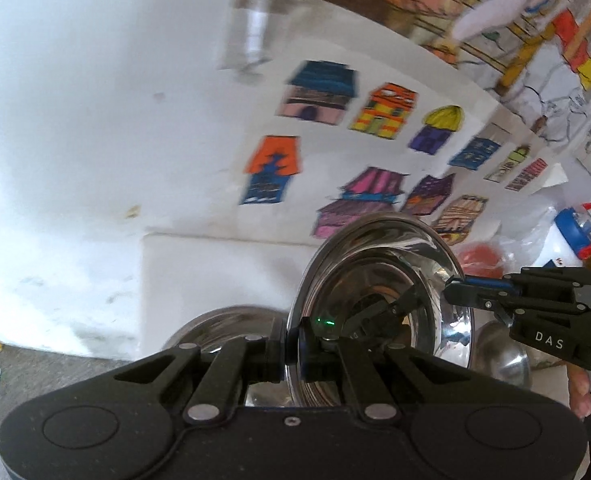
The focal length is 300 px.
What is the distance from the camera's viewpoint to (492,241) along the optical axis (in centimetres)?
37.6

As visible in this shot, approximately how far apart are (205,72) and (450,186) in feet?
0.833

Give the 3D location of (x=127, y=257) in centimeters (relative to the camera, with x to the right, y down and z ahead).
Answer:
(-19.0, 1.9, 30.4)

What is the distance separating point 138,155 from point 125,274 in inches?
7.67

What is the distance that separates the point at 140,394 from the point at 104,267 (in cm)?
31.8

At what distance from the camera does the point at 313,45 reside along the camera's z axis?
155mm

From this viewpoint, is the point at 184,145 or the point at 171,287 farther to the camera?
the point at 171,287

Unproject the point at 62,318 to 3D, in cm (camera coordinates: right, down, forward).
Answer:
(-43.6, 14.3, 42.6)

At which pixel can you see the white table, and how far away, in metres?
(217, 273), 0.275 metres

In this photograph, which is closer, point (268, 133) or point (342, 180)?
point (268, 133)

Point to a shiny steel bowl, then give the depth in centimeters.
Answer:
(382,297), 19.5 centimeters

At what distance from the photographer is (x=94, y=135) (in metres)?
0.175

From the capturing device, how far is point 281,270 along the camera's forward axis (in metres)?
0.301

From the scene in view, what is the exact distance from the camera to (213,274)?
273 mm

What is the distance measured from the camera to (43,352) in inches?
23.88

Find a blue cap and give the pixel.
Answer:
(576, 232)

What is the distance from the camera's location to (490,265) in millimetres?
330

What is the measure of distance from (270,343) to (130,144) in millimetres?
177

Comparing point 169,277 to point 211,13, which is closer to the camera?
point 211,13

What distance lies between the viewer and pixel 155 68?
149mm
